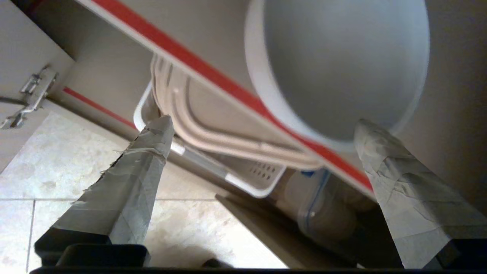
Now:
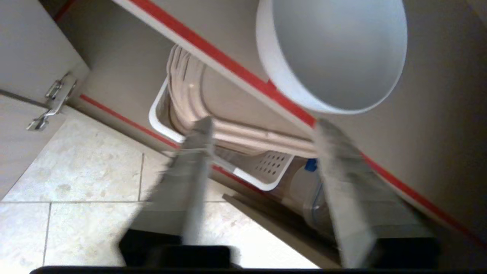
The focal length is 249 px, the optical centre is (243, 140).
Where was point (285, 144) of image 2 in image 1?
[279, 155]
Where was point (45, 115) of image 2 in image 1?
[22, 112]
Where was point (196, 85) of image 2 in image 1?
[181, 90]
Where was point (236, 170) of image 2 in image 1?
[227, 176]
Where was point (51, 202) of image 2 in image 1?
[35, 199]
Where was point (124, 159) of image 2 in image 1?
[112, 155]
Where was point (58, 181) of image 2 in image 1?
[43, 178]
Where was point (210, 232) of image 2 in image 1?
[202, 230]
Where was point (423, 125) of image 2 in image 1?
[432, 141]
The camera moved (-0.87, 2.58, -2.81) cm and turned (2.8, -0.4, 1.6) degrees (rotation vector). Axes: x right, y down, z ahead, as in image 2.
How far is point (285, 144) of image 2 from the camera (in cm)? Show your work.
Same point in image 1: (279, 155)
Lens distortion: small
Corrected for the turn = (279, 155) rotated by (-2.8, 0.4, -1.6) degrees = (282, 166)
Parallax in y = 166 − 144 = 22 px
Pixels from centre = 166 − 140 = 26 px
Depth = (focal length × move down − pixels from centre × move ahead) ÷ parallax = (249 × 2.58 − 26 × (-2.81)) ÷ 22 = (642.42 − (-73.06)) ÷ 22 = 715.48 ÷ 22 = 32.5 cm
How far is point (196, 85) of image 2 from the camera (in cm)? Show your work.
Same point in image 1: (181, 90)
Lens distortion: small
Corrected for the turn = (181, 90) rotated by (-2.8, 0.4, -1.6) degrees = (182, 104)
Parallax in y = 104 − 85 = 19 px
Pixels from centre = 104 − 140 = -36 px
Depth = (focal length × move down − pixels from centre × move ahead) ÷ parallax = (249 × 2.58 − (-36) × (-2.81)) ÷ 19 = (642.42 − 101.16) ÷ 19 = 541.26 ÷ 19 = 28.5 cm
